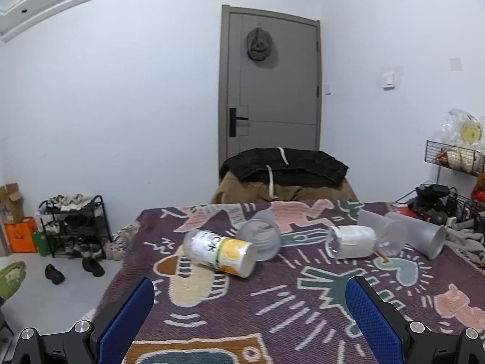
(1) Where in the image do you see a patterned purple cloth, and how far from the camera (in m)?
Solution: (283, 316), 0.30 meters
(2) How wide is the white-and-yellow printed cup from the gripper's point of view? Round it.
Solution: about 0.06 meters
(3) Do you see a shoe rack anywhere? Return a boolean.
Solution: true
